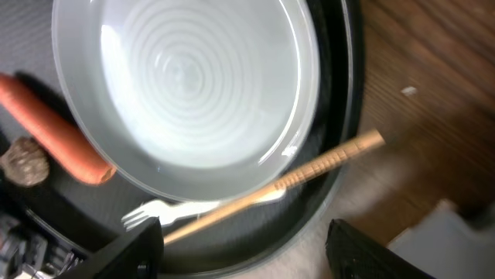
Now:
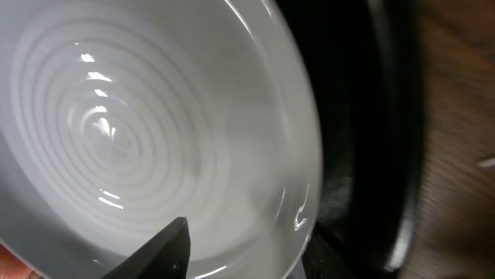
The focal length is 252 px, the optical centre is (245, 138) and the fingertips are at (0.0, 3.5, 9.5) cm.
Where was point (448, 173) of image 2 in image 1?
[383, 96]
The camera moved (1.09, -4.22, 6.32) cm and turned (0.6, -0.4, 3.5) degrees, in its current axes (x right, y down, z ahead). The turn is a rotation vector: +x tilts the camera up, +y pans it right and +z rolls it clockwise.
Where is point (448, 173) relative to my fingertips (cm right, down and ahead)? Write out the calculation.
Same point in image 1: (383, 96)
Lens distortion: small
With the camera's turn undone = (383, 96) rotated by (-0.6, 0.4, -3.5) degrees = (382, 90)
Parallax in y = 90 - 173 = -83 px
Pixels from centre = 90 - 138 = -48 px
Depth = (focal length * move down - pixels from centre * move ahead) / parallax = (252 * (-4.22) - (-48) * 6.32) / (-83) = (-1063.44 - (-303.36)) / (-83) = -760.08 / (-83) = 9.2 cm
Right of the camera: about 7.6 cm
Down from the camera: about 1.3 cm
From the fingertips = (right, down, depth) - fingertips = (7.6, 1.3, 9.2) - (0.0, 3.5, 9.5) = (7.6, -2.2, -0.3) cm
Between the fingers? no
